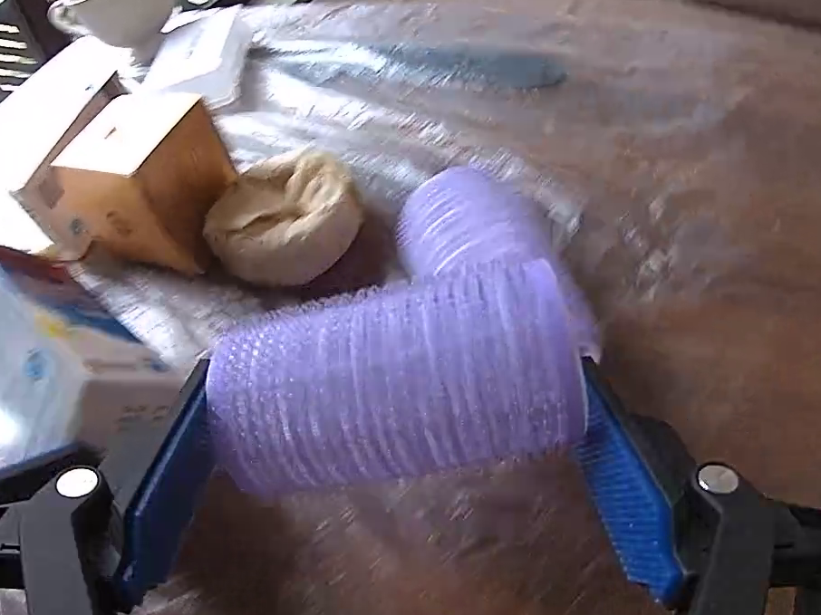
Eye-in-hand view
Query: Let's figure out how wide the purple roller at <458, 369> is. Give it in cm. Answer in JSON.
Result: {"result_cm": 3.6}
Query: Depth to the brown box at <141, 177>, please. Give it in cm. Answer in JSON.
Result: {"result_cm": 18.0}
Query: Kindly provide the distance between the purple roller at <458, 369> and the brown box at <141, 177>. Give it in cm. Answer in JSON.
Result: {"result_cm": 14.0}
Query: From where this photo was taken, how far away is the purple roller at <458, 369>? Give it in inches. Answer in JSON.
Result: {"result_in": 3.6}
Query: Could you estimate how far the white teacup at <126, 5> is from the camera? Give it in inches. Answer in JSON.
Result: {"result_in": 13.1}
